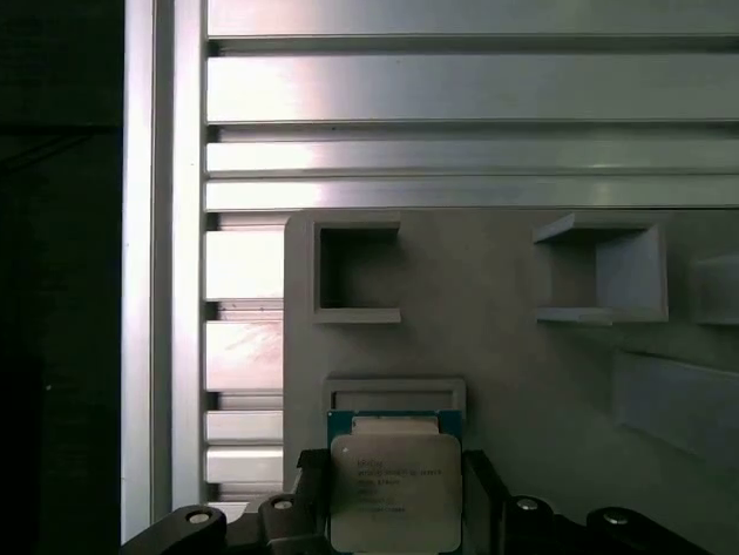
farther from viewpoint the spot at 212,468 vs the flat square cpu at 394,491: spot at 212,468
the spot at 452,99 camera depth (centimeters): 21.1
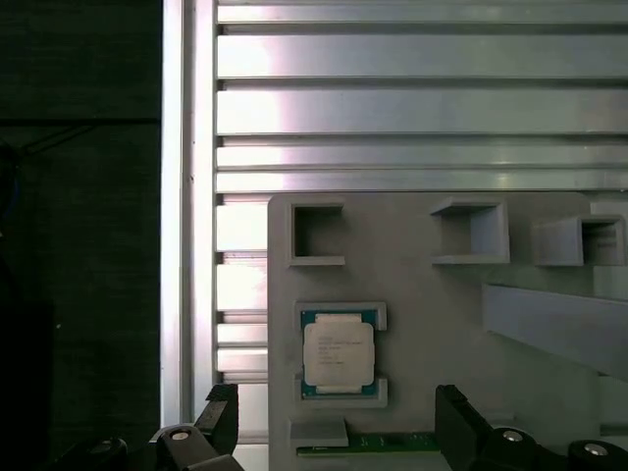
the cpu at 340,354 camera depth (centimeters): 23.9
